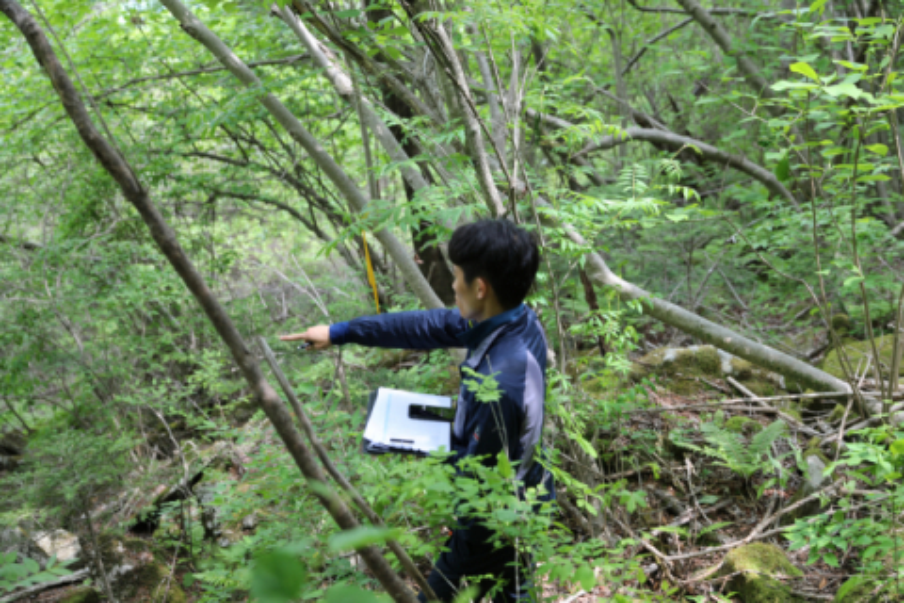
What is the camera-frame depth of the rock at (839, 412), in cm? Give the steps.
Opposite edges: (827, 418), (857, 411)
Real span across the view ≈ 20.0 cm
Span in the image = √((857 − 827)² + (418 − 411)²) = 31 px
Focal length ≈ 550 px
Depth = focal length × real span ÷ span in the image = 550 × 20.0 ÷ 31 = 354.8 cm
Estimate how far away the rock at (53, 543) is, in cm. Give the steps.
Opposite edges: (33, 534), (79, 552)
Real span across the view ≈ 41.0 cm
Span in the image = √((79 − 33)² + (552 − 534)²) = 49 px
Depth = focal length × real span ÷ span in the image = 550 × 41.0 ÷ 49 = 460.2 cm
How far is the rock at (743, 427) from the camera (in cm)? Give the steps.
Opposite edges: (726, 419), (758, 431)
Real span across the view ≈ 22.2 cm
Span in the image = √((758 − 726)² + (431 − 419)²) = 34 px
Depth = focal length × real span ÷ span in the image = 550 × 22.2 ÷ 34 = 359.1 cm
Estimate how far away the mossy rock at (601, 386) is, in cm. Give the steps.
Opposite edges: (581, 381), (626, 382)
Real span across the view ≈ 34.7 cm
Span in the image = √((626 − 581)² + (382 − 381)²) = 45 px
Depth = focal length × real span ÷ span in the image = 550 × 34.7 ÷ 45 = 424.1 cm
